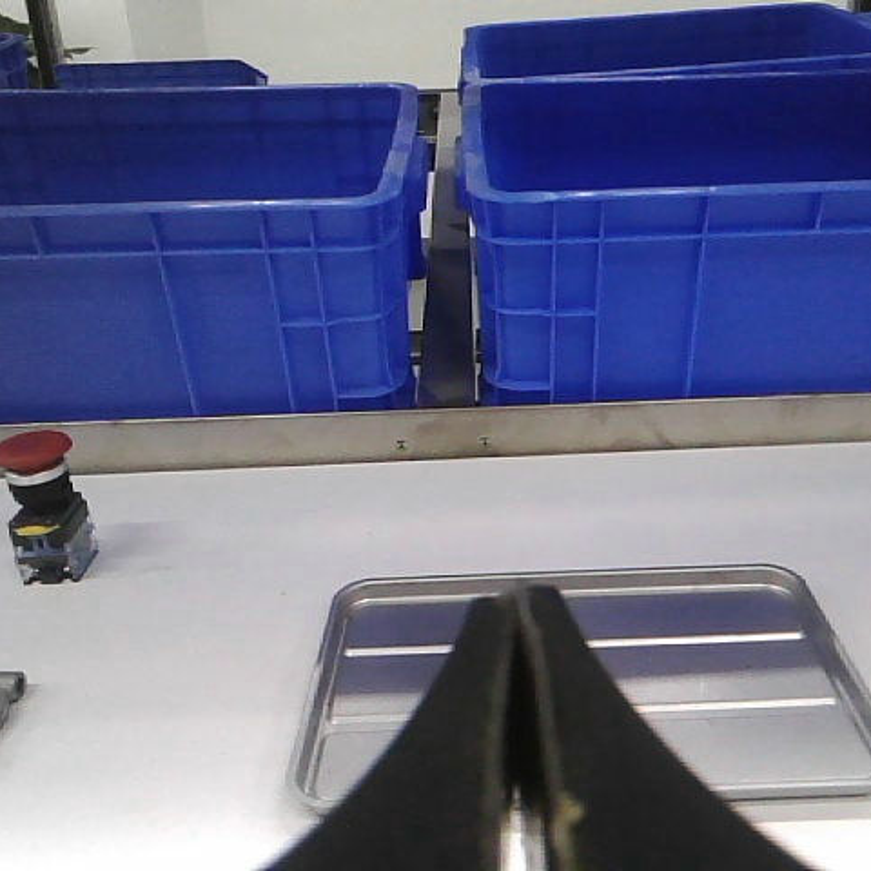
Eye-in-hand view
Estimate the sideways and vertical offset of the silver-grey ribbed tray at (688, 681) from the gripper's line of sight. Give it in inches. 3.1 to the right; 7.1 down
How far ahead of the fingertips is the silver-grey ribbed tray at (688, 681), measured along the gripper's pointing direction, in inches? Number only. 9.3
